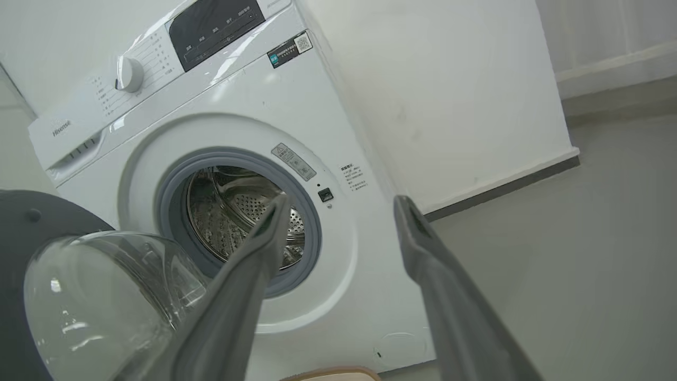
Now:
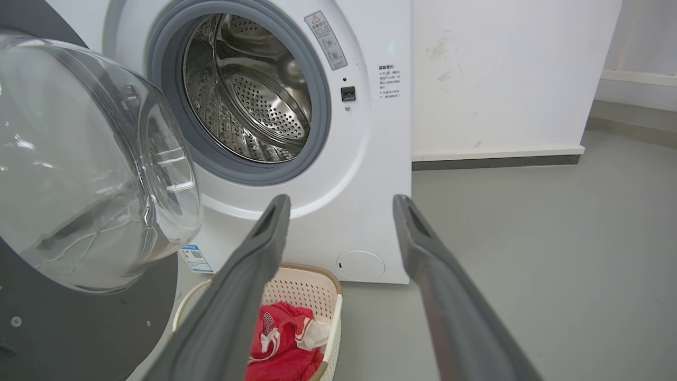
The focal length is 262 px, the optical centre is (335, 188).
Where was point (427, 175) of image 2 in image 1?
[441, 224]
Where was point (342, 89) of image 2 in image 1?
[319, 192]
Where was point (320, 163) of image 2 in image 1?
[323, 258]
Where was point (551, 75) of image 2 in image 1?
[512, 100]
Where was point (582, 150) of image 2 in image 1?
[577, 151]
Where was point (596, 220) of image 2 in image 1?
[623, 216]
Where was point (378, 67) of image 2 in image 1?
[341, 169]
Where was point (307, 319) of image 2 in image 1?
out of view
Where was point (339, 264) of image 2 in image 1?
[378, 354]
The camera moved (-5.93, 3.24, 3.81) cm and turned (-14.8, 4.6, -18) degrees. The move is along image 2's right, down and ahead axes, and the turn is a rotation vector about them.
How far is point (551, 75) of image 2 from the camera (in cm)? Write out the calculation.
Same point in image 1: (512, 100)
Lens distortion: too large to triangulate
Depth ~ 83.9 cm
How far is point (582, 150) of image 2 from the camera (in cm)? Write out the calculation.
Same point in image 1: (577, 151)
Lens distortion: too large to triangulate
Depth ~ 94.9 cm
